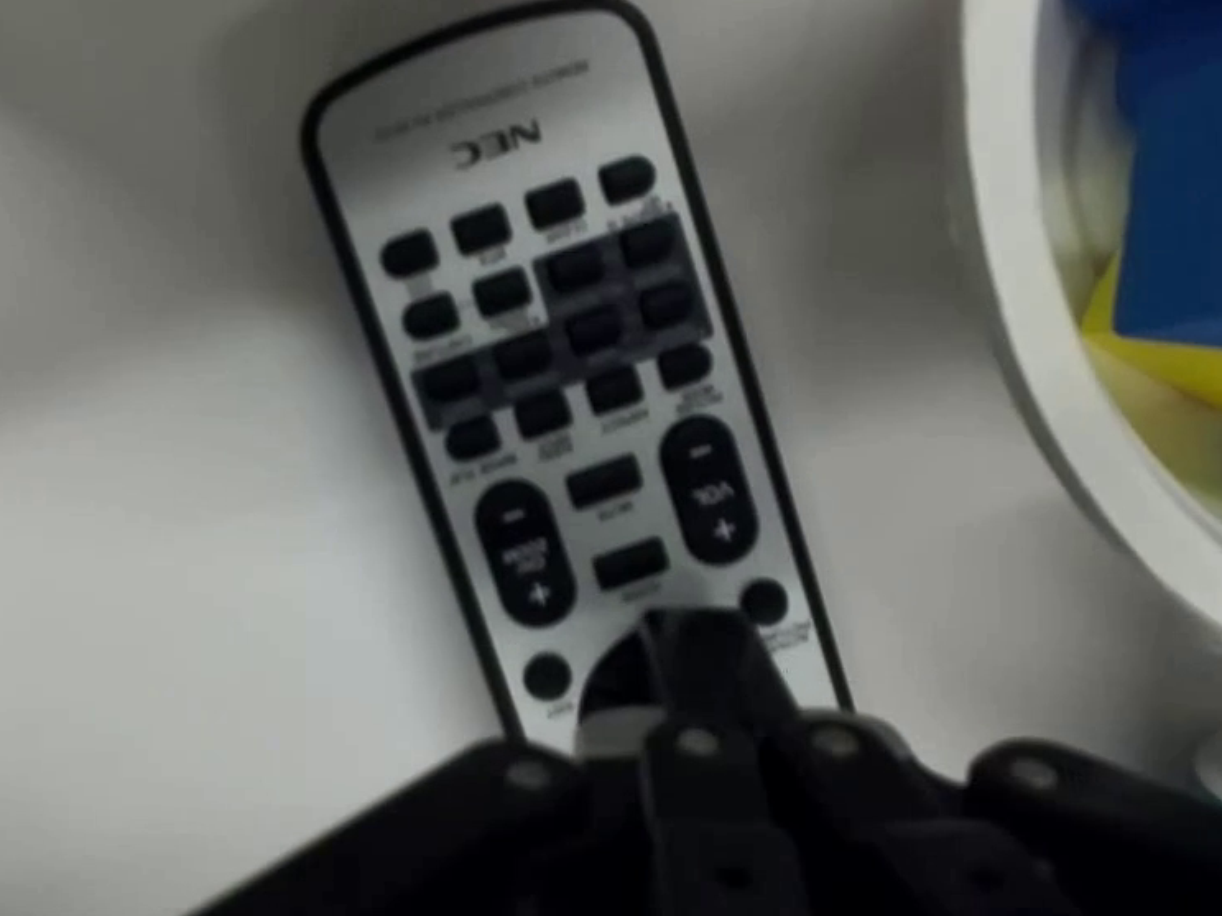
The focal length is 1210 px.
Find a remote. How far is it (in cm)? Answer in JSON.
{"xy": [497, 152], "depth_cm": 15.8}
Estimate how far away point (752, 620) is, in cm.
17.4
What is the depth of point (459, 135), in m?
0.16
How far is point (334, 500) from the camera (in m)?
0.18
